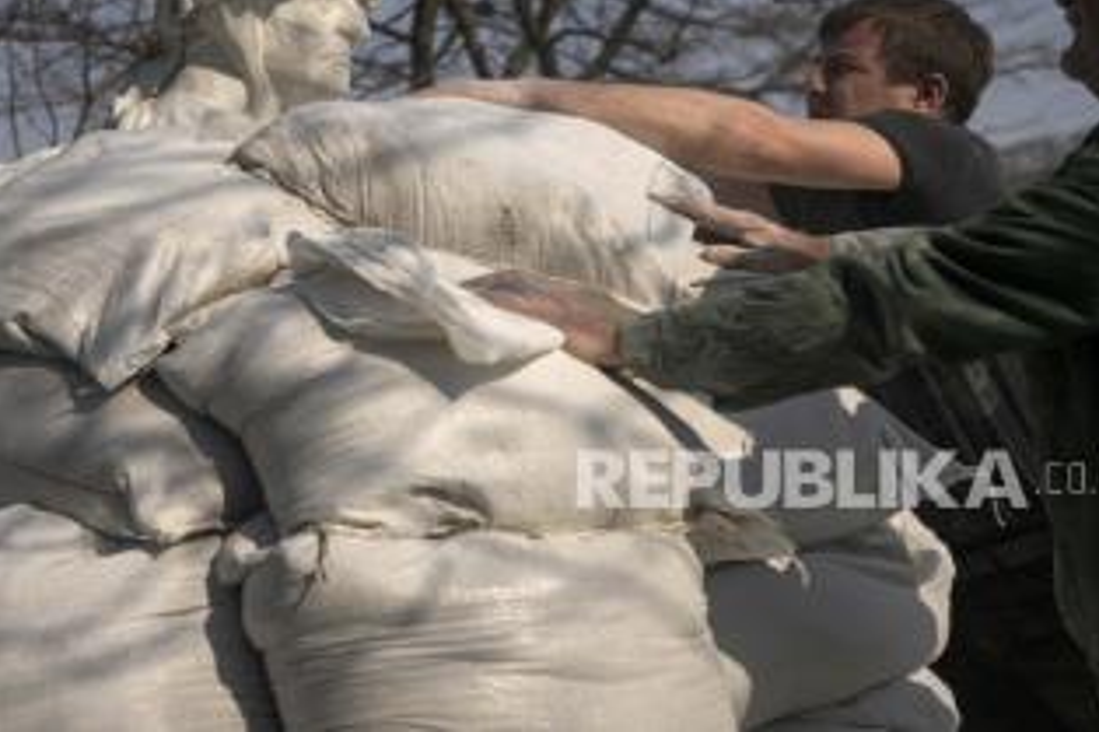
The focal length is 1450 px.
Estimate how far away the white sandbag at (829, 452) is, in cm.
209.4
